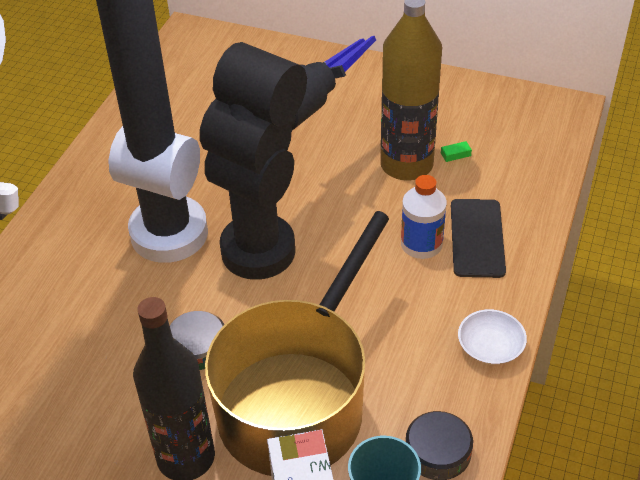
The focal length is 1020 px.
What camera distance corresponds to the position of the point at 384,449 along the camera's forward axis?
1212 millimetres

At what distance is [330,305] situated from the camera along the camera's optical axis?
1336 mm

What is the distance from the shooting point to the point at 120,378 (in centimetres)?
140.4

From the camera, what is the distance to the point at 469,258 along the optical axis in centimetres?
152.7

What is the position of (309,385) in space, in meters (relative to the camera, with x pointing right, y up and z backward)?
(-0.014, -0.197, -1.383)

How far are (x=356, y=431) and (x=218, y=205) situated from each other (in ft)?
1.581

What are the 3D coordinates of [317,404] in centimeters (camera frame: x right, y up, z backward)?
(-0.3, -21.9, -136.2)

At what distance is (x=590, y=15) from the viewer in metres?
1.689

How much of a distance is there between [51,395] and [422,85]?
0.692 m

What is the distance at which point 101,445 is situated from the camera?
1.333 meters

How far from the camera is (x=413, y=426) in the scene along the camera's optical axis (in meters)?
1.299

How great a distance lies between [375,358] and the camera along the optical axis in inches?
55.76

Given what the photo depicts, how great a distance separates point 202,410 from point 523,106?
861mm

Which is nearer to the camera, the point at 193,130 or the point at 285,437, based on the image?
the point at 285,437

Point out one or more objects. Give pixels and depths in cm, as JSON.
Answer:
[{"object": "bowl", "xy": [492, 336], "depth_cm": 143.2}, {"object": "bottle", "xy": [423, 219], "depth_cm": 147.8}]

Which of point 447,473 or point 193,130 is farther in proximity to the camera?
point 193,130

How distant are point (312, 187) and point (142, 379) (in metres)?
0.582

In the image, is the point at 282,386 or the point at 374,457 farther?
the point at 282,386
